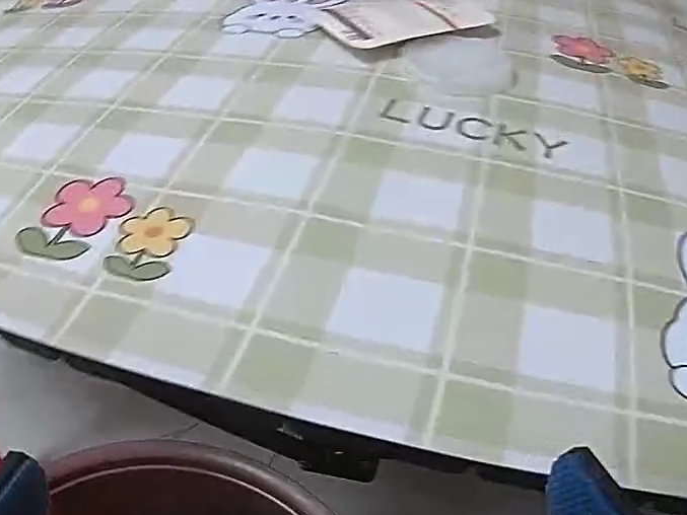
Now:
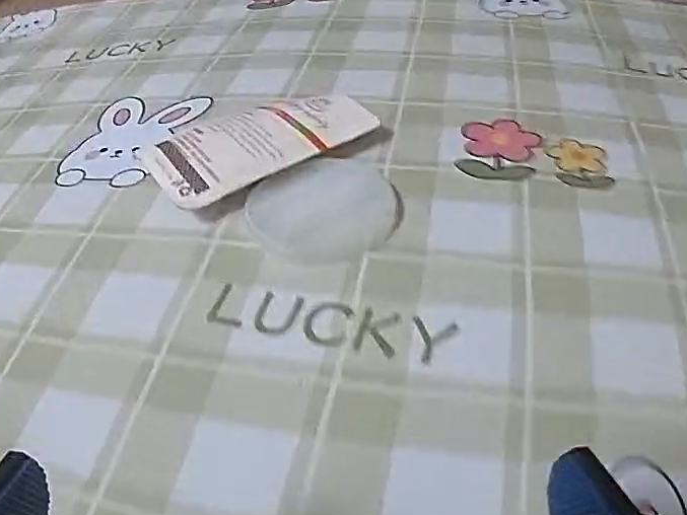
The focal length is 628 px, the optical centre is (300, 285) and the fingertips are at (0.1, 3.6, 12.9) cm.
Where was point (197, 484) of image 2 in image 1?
[390, 207]
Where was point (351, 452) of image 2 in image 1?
[504, 198]
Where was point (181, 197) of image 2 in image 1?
[350, 40]
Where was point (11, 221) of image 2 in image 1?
[185, 51]
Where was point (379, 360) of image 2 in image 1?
[514, 152]
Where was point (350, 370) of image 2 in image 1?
[495, 155]
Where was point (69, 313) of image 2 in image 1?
[259, 106]
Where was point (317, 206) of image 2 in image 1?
[457, 61]
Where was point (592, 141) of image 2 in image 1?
[649, 61]
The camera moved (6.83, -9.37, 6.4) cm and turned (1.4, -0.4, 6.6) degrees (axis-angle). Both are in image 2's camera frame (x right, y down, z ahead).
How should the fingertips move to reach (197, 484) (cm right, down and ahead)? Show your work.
In image 1: (390, 207)
Lens distortion: small
Corrected for the turn = (390, 207) rotated by (-1.4, 0.4, -6.6) degrees = (386, 212)
Shift in y = 212 - 484 = -272 px
Pixels from centre = 212 - 285 = -73 px
Depth = (focal length * move down - pixels from centre * move ahead) / shift = (628 * (-9.37) - (-73) * 6.4) / (-272) = (-5884.36 - (-467.2)) / (-272) = -5417.16 / (-272) = 19.9 cm
Right of the camera: about -3.4 cm
Down from the camera: about 6.6 cm
From the fingertips = (right, down, depth) - fingertips = (-3.4, 6.6, 19.9) - (0.1, 3.6, 12.9) = (-3.5, 3.0, 7.0) cm
Between the fingers? no
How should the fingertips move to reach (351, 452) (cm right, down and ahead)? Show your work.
In image 1: (504, 198)
Lens distortion: small
Corrected for the turn = (504, 198) rotated by (-1.4, 0.4, -6.6) degrees = (498, 190)
Shift in y = 190 - 452 = -262 px
Pixels from centre = 190 - 285 = -95 px
Depth = (focal length * move down - pixels from centre * move ahead) / shift = (628 * (-9.37) - (-95) * 6.4) / (-262) = (-5884.36 - (-608)) / (-262) = -5276.36 / (-262) = 20.1 cm
Right of the camera: about 1.7 cm
Down from the camera: about 5.5 cm
From the fingertips = (right, down, depth) - fingertips = (1.7, 5.5, 20.1) - (0.1, 3.6, 12.9) = (1.6, 1.9, 7.2) cm
Between the fingers? no
